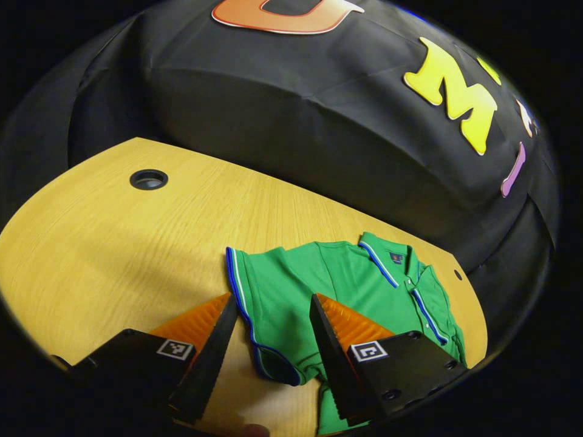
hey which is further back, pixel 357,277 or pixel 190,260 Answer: pixel 357,277
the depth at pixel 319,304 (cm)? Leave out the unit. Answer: 12.5
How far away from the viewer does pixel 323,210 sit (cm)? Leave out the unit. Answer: 32.7
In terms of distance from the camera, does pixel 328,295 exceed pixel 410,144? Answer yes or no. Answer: No.
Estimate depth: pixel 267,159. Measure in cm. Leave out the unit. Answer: 33.7
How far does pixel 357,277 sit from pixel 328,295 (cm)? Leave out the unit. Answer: 6.4
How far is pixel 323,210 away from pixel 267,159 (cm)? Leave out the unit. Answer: 14.5
